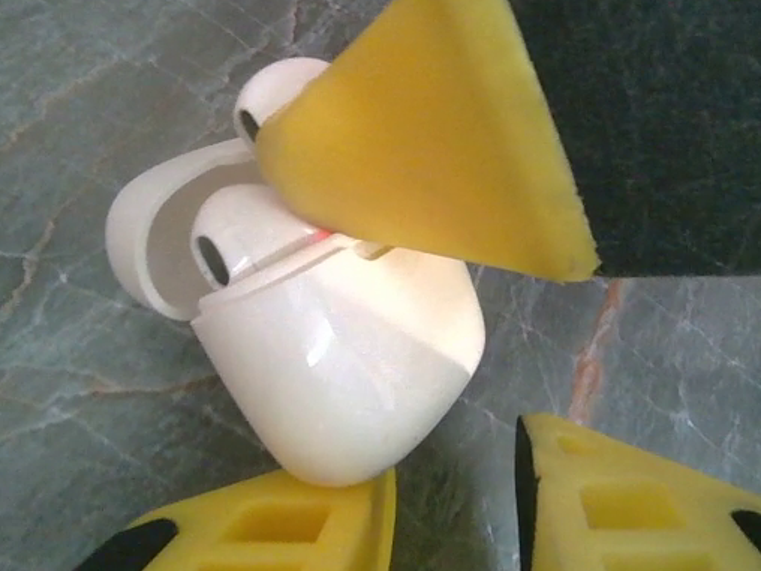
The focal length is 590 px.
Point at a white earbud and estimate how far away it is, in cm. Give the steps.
Location: (280, 80)
Edges: (235, 129), (301, 59)
Size in pixels = sqrt((301 - 235)^2 + (129 - 59)^2) = 96 px
Real size ≈ 1.2 cm
Distance from the camera = focal length * real size / size in pixels = 590 * 1.2 / 96 = 7.4 cm
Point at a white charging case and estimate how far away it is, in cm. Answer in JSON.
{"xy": [343, 345], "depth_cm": 7.0}
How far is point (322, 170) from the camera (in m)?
0.066
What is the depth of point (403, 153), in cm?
6.1
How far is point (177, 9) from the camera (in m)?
0.113
